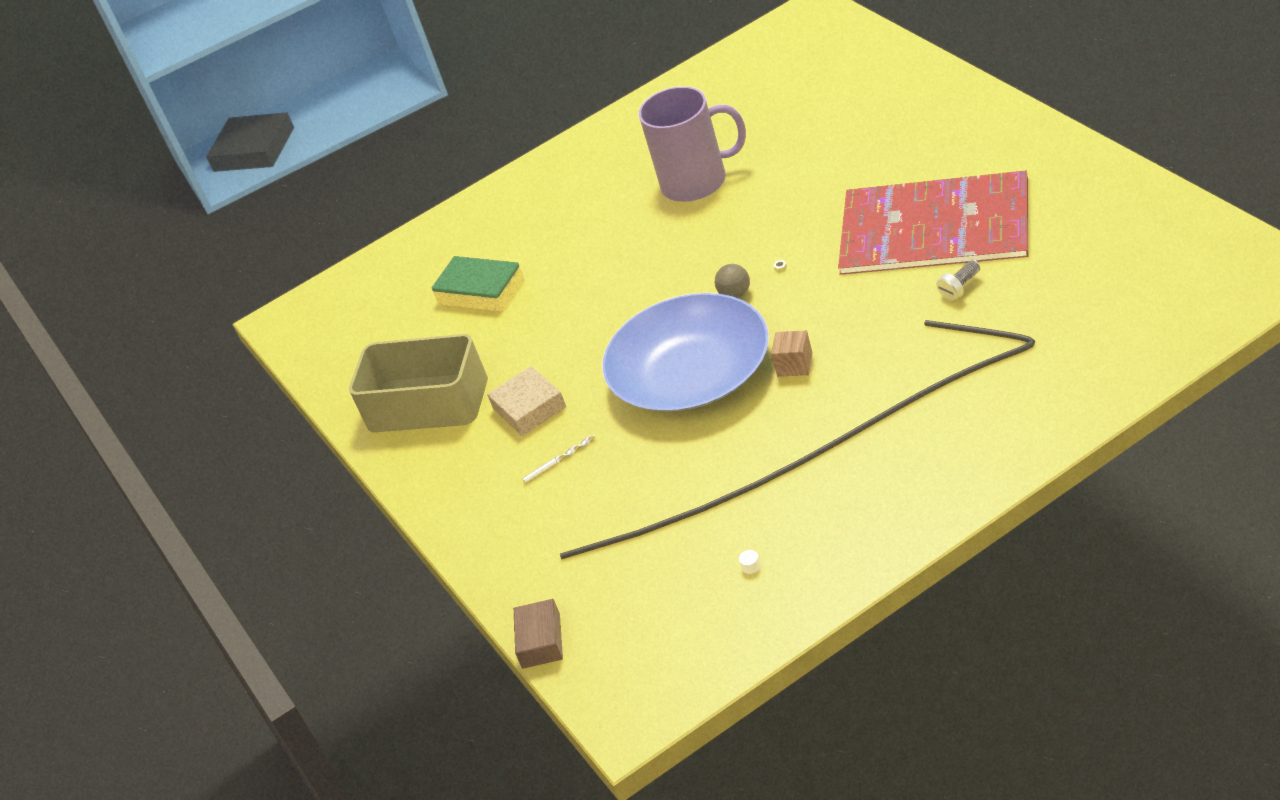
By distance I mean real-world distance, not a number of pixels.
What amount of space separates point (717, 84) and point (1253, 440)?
0.924 m

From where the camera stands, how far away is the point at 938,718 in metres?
2.411

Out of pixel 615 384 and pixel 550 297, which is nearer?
pixel 615 384

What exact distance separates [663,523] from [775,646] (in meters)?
0.201

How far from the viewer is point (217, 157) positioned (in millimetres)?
3771

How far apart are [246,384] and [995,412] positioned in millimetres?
1781

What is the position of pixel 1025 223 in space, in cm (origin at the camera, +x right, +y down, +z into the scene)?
(42.0, -19.2, 202.4)

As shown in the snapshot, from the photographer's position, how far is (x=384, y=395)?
2.012m

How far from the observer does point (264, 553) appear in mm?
2955

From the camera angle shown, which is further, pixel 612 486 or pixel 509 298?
pixel 509 298

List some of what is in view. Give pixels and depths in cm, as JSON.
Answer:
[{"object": "sponge", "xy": [478, 283], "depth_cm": 216.0}]

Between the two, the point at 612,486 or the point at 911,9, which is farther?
the point at 911,9

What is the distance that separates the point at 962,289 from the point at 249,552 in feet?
4.716

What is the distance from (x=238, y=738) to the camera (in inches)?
105.72

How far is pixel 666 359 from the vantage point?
2.017 meters

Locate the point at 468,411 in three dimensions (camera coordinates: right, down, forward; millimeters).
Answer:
(-186, 12, 2018)

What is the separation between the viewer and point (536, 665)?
175.1cm

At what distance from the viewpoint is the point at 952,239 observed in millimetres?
2035
